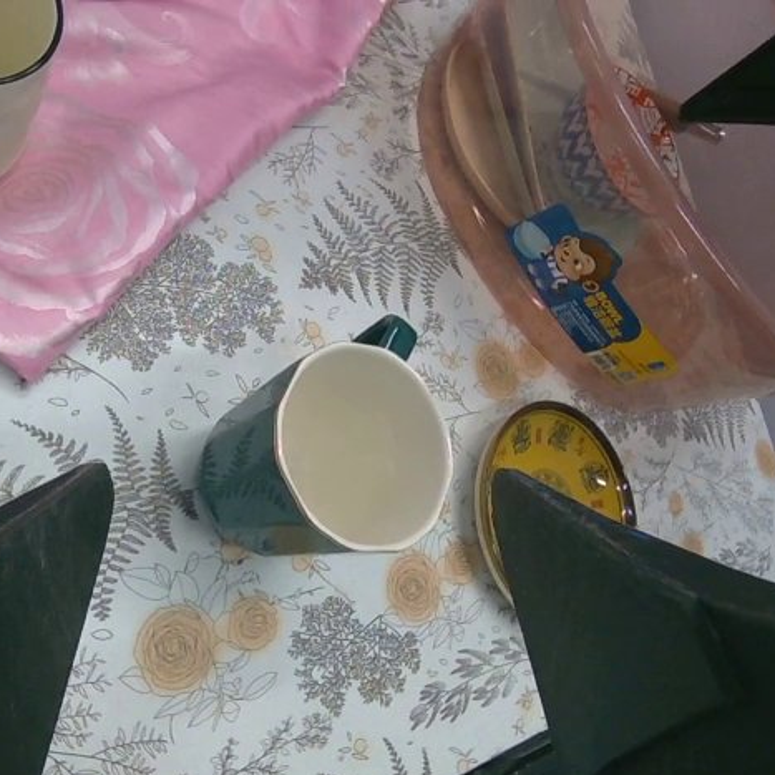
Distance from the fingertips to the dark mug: fourteen centimetres.
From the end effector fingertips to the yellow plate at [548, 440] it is thirty-five centimetres.
